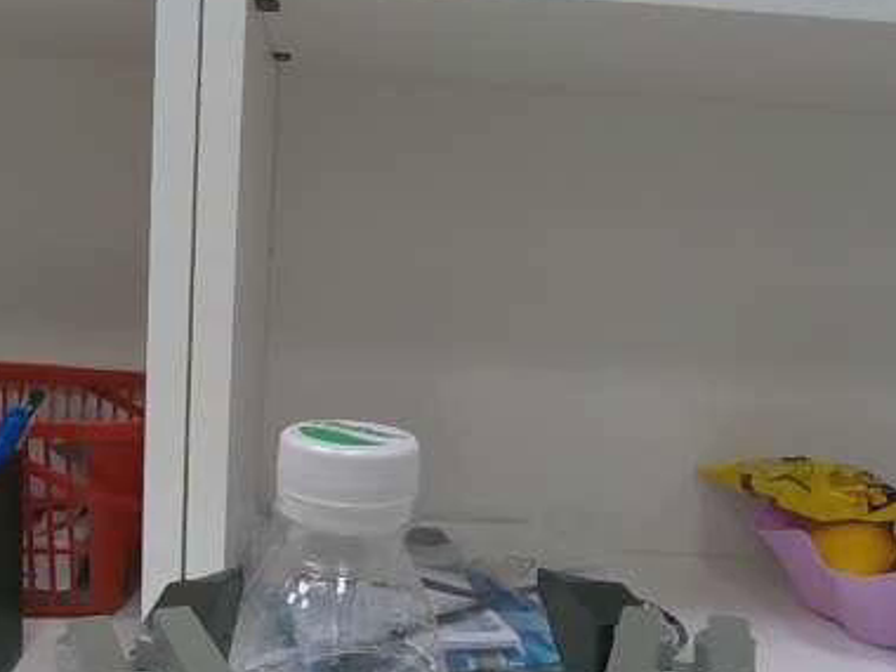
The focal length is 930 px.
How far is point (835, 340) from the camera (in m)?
0.660
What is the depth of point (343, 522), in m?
0.208
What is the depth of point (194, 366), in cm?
41.5
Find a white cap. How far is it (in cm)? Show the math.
Position in the image: (350, 475)
Endpoints: (279, 472), (418, 482)
Size in the image = √((418 − 279)² + (482 − 472)²) = 139 px
Physical size ≈ 3.3 cm
Distance from the camera = focal length × physical size / size in the image = 930 × 3.3 / 139 = 22.1 cm
